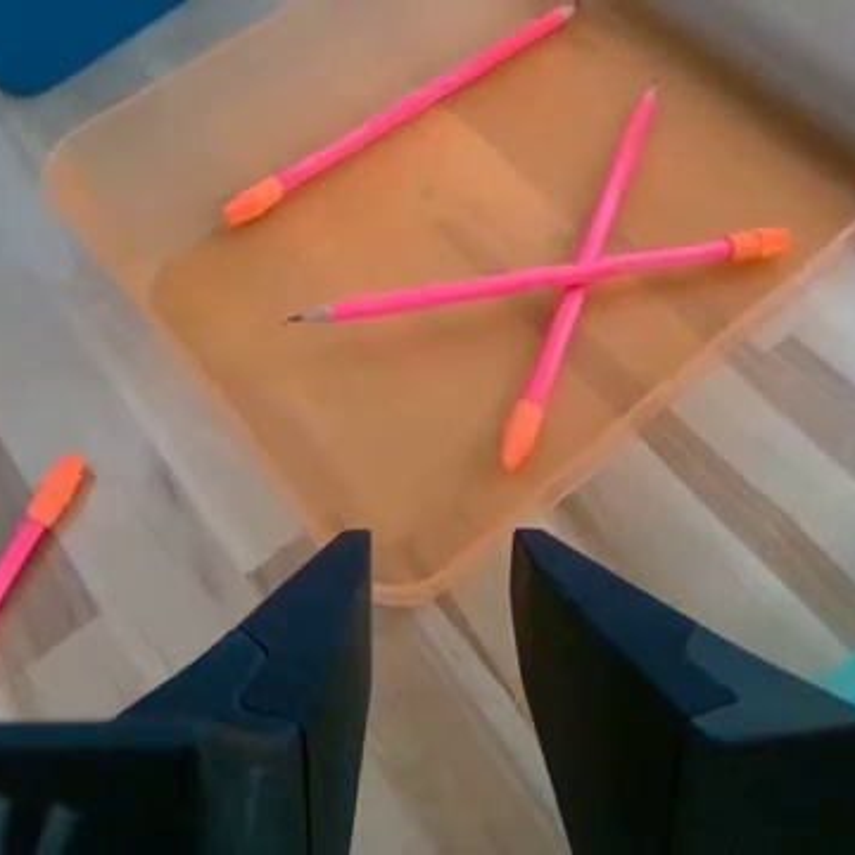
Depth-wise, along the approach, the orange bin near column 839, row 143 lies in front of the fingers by 22.0 cm.
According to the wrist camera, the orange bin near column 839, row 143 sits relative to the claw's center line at 5.6 cm up.
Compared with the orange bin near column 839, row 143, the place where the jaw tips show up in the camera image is lower.
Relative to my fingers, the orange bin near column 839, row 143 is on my right.
